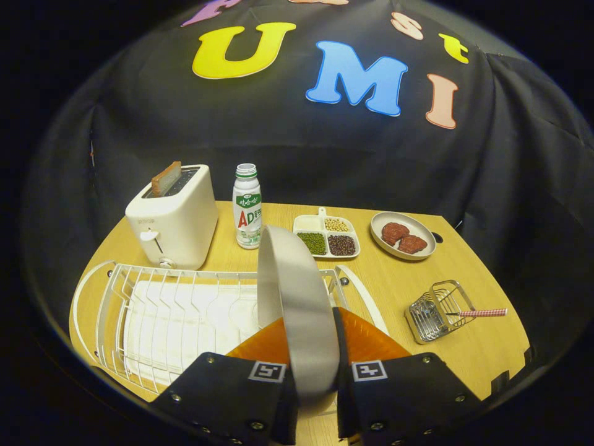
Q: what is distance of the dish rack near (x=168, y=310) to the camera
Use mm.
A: 262 mm.
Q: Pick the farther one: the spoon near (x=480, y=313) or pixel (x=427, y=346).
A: Pixel (x=427, y=346).
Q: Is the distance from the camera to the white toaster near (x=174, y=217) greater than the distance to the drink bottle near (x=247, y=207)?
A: No.
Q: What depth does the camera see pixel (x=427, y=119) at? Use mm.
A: 575 mm.
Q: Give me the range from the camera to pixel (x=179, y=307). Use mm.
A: 273 mm.
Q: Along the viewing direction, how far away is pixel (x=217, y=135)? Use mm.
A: 546 mm.
